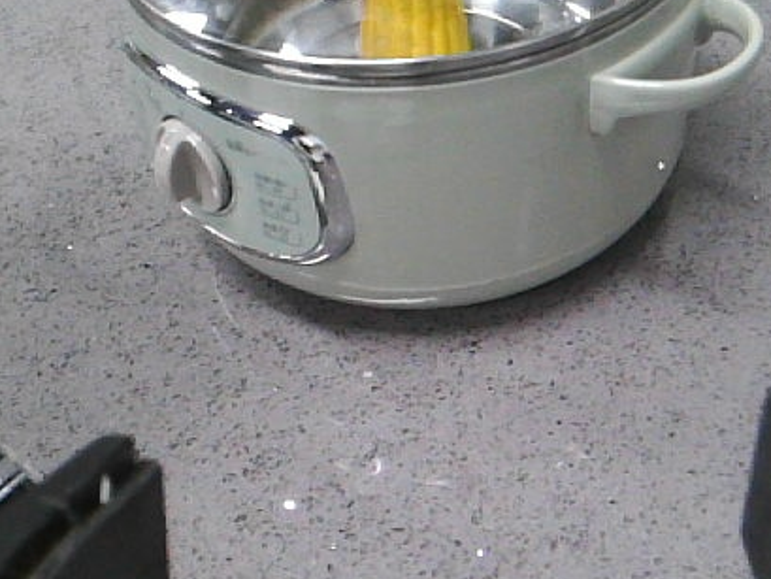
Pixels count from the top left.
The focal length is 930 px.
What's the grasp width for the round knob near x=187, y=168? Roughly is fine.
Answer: 0.04 metres
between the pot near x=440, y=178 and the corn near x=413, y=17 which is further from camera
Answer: the corn
